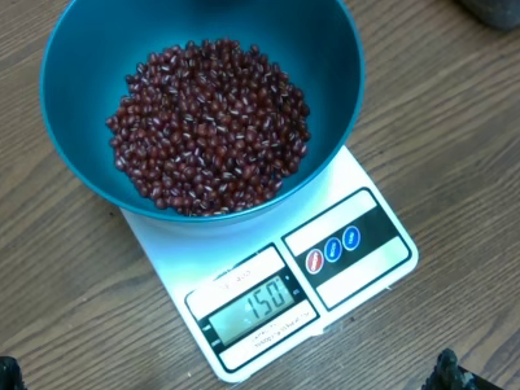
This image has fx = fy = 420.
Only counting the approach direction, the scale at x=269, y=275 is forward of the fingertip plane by 15.8 centimetres.
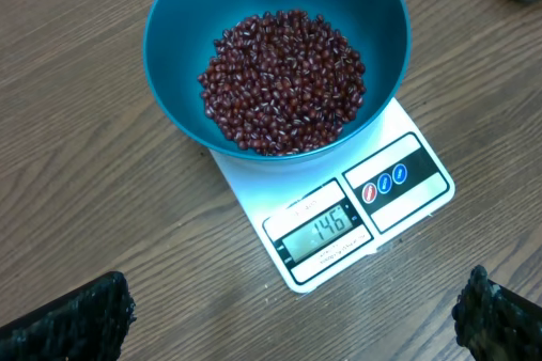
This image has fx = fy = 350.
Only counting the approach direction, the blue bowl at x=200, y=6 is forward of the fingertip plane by 21.0 centimetres.
